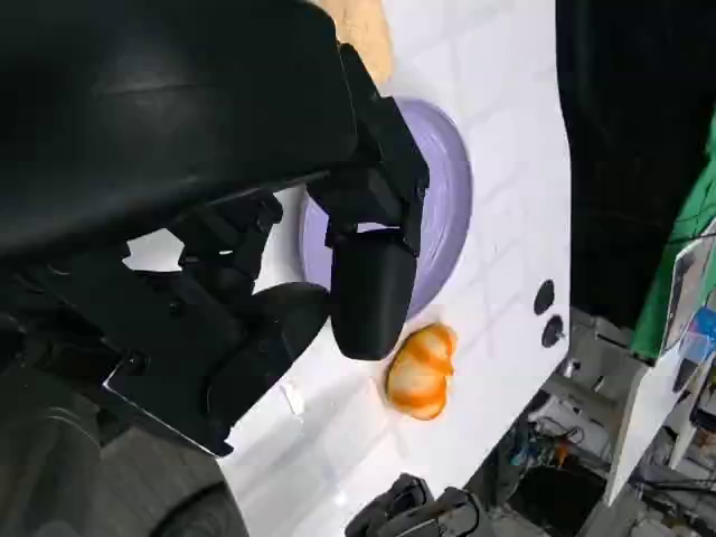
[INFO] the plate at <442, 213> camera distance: 0.416 metres
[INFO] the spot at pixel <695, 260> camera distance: 0.801 metres
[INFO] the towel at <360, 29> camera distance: 0.259 metres
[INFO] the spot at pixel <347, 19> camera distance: 0.251 metres
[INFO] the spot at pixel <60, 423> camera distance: 0.399 metres
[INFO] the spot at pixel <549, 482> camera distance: 1.994 metres
